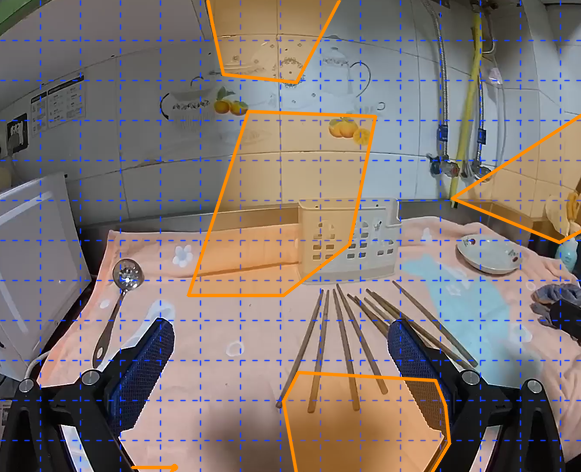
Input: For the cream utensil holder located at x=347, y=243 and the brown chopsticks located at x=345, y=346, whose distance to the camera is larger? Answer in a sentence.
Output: The cream utensil holder, it's more distant.
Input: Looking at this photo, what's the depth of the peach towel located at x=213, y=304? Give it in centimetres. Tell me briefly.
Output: About 41.7 centimetres.
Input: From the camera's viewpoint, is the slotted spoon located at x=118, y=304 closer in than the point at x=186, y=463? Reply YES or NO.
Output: NO
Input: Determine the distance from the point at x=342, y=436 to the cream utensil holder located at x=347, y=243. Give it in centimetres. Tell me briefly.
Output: About 31.2 centimetres.
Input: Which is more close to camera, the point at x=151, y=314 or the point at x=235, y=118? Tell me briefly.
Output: Closer: the point at x=151, y=314
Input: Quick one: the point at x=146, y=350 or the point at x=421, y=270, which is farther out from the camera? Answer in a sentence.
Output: The farther one is the point at x=421, y=270.
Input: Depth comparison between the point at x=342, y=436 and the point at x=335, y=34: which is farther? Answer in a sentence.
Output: The point at x=335, y=34 is further away.
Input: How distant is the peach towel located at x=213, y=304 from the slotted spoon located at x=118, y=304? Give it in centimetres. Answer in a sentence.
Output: They're about 18.5 centimetres apart.
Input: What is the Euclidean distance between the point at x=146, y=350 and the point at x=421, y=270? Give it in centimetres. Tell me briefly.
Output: Estimated: 54.9 centimetres.
